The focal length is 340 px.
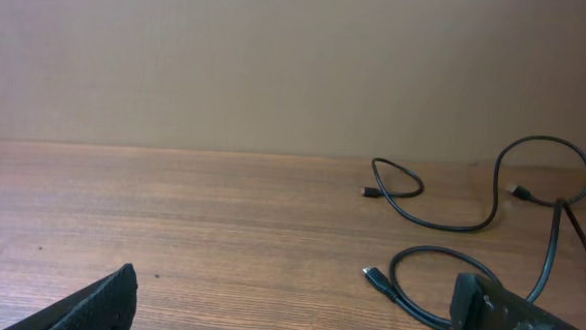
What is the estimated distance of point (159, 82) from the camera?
0.614 m

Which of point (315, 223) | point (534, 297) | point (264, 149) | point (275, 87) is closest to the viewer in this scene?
point (534, 297)

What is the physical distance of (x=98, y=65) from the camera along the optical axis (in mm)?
613

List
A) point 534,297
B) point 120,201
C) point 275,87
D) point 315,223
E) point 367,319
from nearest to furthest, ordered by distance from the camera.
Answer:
1. point 367,319
2. point 534,297
3. point 315,223
4. point 120,201
5. point 275,87

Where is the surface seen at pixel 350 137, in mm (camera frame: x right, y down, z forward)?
(107, -51, 615)

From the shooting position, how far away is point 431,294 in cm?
33.2

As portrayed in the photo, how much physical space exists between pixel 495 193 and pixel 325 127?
29.4 cm

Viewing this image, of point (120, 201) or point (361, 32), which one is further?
point (361, 32)

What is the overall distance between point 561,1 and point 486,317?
1.969 feet

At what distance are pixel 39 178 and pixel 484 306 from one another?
0.658m

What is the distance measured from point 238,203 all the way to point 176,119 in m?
0.256

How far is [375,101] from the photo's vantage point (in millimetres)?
581

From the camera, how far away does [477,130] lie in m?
0.581

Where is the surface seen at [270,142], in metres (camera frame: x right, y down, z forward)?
(-0.043, -0.043, 0.638)

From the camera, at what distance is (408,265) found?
0.368 meters

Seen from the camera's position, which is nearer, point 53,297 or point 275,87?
point 53,297

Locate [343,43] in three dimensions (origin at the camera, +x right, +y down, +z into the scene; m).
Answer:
(0.083, -0.198, 0.547)

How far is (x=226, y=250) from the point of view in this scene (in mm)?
392

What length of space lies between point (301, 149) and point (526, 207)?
14.65 inches

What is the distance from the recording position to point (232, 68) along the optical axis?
1.927 ft

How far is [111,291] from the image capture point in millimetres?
83

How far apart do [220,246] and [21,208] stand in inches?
12.03

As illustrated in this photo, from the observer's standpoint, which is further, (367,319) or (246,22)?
(246,22)
